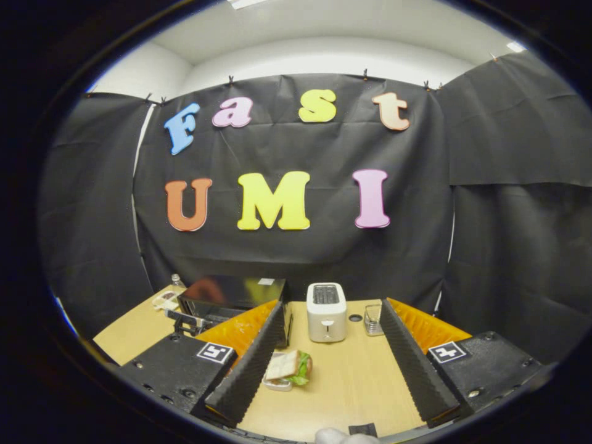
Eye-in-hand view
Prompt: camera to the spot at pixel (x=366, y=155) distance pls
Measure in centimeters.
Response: That's 84 centimeters.

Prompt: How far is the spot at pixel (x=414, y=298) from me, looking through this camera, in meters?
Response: 0.82 meters from the camera.

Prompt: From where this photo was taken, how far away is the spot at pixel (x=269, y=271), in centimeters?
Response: The camera is 91 centimeters from the spot at pixel (x=269, y=271).

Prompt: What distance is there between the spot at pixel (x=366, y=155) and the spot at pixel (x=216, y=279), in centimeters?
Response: roughly 90 centimeters

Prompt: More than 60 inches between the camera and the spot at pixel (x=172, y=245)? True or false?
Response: False.

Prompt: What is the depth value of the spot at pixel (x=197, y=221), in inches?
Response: Estimated at 38 inches.

